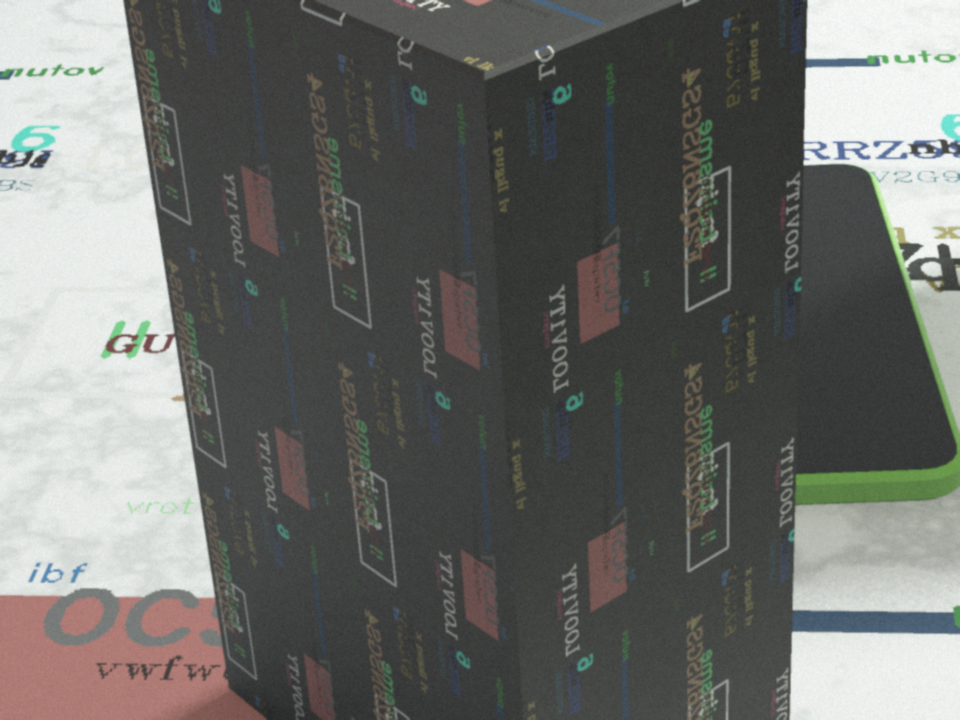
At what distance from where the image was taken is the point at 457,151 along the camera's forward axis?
291mm

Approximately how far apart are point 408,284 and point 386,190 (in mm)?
15

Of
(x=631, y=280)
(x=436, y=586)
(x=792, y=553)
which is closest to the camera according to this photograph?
(x=631, y=280)

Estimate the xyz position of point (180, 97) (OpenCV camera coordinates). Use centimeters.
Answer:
(-4.9, -4.3, 34.7)

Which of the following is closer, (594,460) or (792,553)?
(594,460)

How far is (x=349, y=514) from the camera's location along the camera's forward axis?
357 mm

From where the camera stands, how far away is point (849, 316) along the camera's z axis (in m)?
0.523

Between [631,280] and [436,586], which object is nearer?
[631,280]

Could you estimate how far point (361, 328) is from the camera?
0.330 m

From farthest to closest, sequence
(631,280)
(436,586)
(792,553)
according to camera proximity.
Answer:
(792,553)
(436,586)
(631,280)

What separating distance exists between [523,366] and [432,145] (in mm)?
35

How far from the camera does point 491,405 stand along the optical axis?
309mm

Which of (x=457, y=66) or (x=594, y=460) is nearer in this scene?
(x=457, y=66)

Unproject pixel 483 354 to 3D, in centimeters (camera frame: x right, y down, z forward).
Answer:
(0.1, -0.1, 30.6)

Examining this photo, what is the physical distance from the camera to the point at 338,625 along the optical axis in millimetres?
376

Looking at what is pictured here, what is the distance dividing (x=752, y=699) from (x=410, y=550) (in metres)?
0.076

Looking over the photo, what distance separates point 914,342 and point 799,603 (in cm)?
9.8

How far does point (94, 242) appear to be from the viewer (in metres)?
0.598

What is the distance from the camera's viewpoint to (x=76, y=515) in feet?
1.584

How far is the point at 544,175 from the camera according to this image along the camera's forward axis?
294 millimetres

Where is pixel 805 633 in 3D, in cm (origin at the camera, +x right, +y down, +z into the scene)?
(6.7, 5.6, 43.2)

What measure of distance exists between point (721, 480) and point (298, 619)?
0.088m

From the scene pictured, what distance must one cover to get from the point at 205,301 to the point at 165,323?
0.191 m
